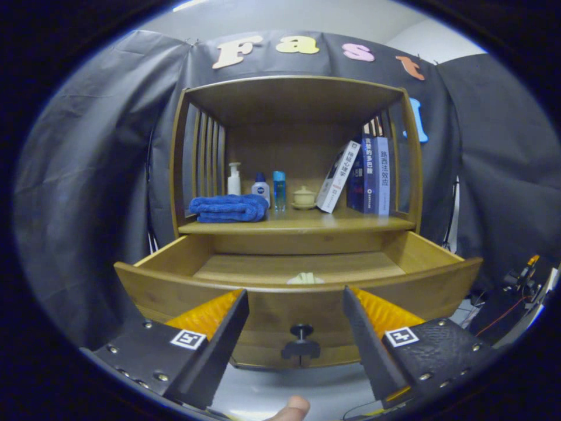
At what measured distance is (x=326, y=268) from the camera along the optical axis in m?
0.416

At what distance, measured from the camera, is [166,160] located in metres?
0.667

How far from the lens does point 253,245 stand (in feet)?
1.649

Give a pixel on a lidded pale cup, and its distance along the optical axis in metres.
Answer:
(304, 196), 0.590 metres

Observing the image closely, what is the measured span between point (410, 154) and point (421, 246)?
245 mm

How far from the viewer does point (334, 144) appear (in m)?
0.676

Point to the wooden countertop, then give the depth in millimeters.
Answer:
(298,223), 412 millimeters

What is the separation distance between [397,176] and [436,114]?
776mm

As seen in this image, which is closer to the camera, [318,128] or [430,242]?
[430,242]

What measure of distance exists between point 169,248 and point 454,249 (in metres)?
1.470

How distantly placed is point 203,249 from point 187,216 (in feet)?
0.344

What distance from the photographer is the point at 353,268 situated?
40.4cm

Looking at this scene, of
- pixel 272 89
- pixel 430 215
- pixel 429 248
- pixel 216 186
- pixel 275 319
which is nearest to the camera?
pixel 275 319

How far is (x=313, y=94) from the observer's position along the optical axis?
0.412 meters

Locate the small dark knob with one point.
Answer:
(300,332)

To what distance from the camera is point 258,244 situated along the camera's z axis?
1.643ft

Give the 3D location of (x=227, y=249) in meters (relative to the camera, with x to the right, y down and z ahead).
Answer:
(-0.151, 0.123, 0.512)

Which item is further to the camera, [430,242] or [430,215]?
[430,215]

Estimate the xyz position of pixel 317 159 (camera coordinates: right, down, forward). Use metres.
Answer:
(0.136, -0.219, 0.688)

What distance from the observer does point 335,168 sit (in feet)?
1.905

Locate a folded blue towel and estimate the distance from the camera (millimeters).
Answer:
(229,208), 416 millimeters

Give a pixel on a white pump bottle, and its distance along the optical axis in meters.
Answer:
(234, 179), 0.633 meters
